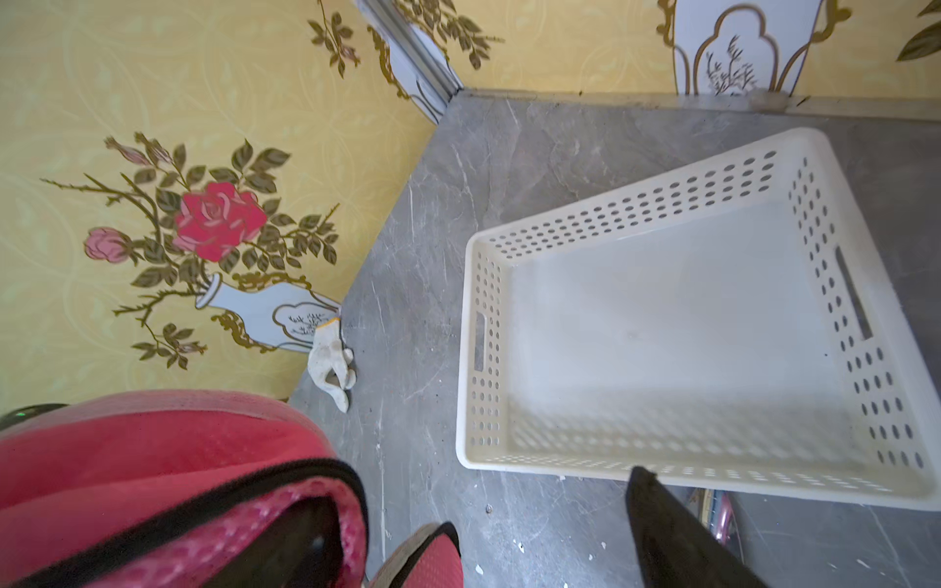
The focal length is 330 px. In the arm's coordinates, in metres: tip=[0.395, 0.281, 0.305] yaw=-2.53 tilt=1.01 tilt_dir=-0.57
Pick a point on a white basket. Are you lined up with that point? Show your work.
White basket: pixel (687, 337)
Going straight down, the gripper lands at: (637, 470)
Offset right in the image ≈ 0.069 m
Offset up in the image ≈ 0.114 m
Image right, in the arm's axes = (cos(yaw), sin(yaw)) = (cos(-2.53), sin(-2.53)) = (-0.819, -0.574)
Image up, in the arm's axes = (-sin(yaw), cos(yaw)) = (0.574, -0.819)
Move = offset right × image right + offset up × image up = 0.069 × (-0.819, -0.574) + 0.114 × (0.574, -0.819) = (0.009, -0.133) m
New position = tip + move = (0.395, 0.281) + (0.009, -0.133) = (0.404, 0.148) m
Distance to move = √(0.009² + (-0.133)²) = 0.133 m
Lined up (within 0.02 m)? 0.133 ≥ 0.02, so no
